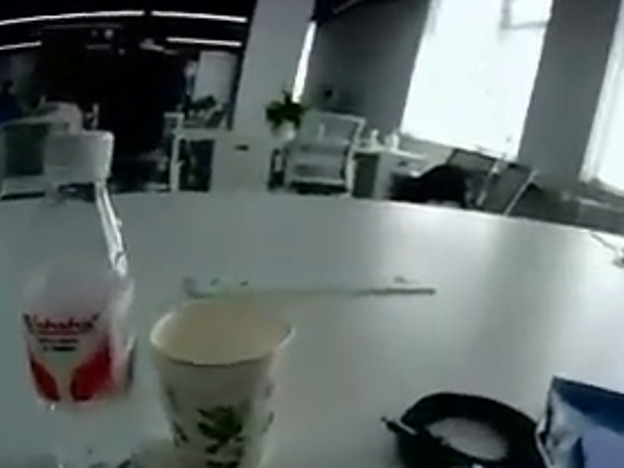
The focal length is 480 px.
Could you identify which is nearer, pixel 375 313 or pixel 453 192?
pixel 375 313

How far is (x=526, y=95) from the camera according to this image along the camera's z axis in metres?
3.170

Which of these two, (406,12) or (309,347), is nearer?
(309,347)

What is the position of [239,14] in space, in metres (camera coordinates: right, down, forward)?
(-1.037, -2.848, 5.663)

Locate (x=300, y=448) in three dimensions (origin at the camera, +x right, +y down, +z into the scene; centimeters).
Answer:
(-1.0, 12.7, 26.5)

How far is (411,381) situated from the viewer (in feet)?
1.167

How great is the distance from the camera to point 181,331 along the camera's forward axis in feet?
0.811

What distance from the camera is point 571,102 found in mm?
2722

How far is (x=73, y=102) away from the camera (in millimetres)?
2505

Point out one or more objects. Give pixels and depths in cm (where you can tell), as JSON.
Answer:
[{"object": "water bottle", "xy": [79, 338]}, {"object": "thin white strip", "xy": [307, 286], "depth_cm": 53.8}, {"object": "paper cup", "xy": [217, 388], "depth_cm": 20.6}, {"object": "black coiled strap", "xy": [460, 426], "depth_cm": 30.0}]

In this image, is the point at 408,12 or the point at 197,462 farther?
the point at 408,12

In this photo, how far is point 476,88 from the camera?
3.660 metres

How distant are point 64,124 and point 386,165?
218.5 cm

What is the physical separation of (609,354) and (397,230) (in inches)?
19.58

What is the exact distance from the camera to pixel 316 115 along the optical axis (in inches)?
130.15

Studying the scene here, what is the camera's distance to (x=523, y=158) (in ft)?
10.127

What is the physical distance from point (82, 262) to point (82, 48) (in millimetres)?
3185

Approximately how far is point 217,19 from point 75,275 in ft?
20.318
